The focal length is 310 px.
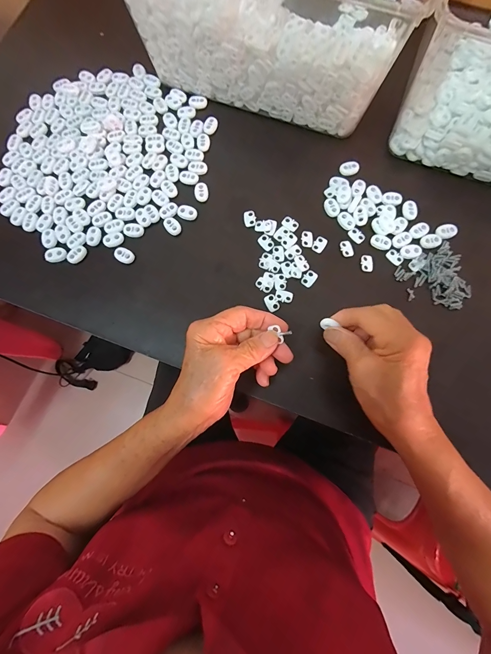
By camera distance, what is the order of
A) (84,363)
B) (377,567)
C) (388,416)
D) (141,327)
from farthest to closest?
(84,363)
(377,567)
(141,327)
(388,416)

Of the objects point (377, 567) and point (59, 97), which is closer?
point (59, 97)

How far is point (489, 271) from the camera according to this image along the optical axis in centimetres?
33.7

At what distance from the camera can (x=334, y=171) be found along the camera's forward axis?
0.36m

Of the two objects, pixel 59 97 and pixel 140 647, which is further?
pixel 59 97

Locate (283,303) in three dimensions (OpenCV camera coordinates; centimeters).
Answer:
(4.1, -2.6, 32.8)

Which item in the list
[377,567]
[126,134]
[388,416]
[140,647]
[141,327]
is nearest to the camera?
[140,647]

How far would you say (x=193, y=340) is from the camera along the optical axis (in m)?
0.25

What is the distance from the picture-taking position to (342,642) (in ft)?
0.64

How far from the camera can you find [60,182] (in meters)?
0.35

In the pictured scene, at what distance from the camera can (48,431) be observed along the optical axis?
1018mm

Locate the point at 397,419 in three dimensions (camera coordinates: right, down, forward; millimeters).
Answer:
(115, 71, 233)

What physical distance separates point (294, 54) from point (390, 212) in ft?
0.61

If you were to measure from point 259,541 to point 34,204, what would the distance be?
423mm

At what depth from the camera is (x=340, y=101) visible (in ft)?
1.07

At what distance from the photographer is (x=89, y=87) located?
0.39m

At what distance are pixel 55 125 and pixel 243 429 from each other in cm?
75.7

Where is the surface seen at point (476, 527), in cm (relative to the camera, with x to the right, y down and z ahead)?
(17.1, 14.9, 22.7)

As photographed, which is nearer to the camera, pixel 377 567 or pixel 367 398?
pixel 367 398

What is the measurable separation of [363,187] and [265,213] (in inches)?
4.60

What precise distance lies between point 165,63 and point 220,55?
82 mm

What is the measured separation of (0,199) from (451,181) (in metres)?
0.52

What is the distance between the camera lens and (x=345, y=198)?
0.34 meters
